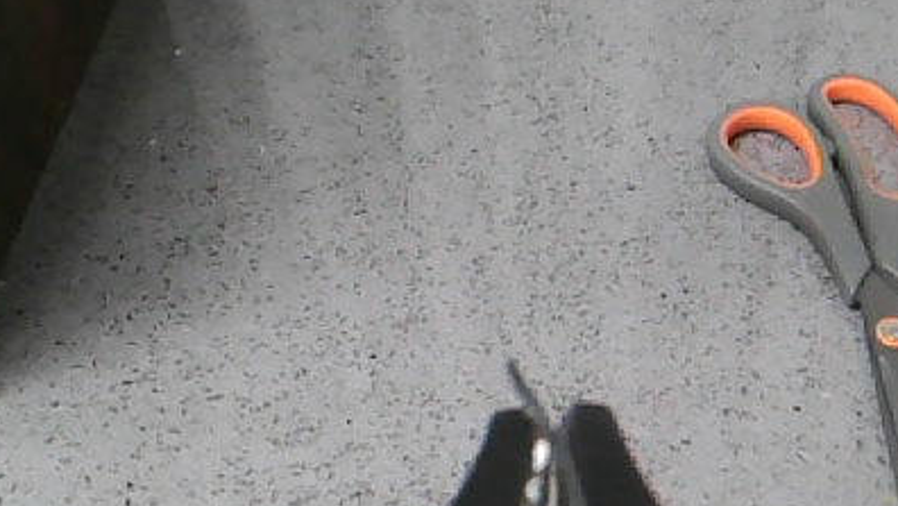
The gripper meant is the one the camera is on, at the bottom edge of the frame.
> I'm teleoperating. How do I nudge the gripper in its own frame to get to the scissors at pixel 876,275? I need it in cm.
Go 10.2 centimetres right, 7.9 centimetres down and 21.6 centimetres forward.
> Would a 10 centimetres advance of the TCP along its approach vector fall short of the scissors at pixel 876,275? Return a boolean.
true
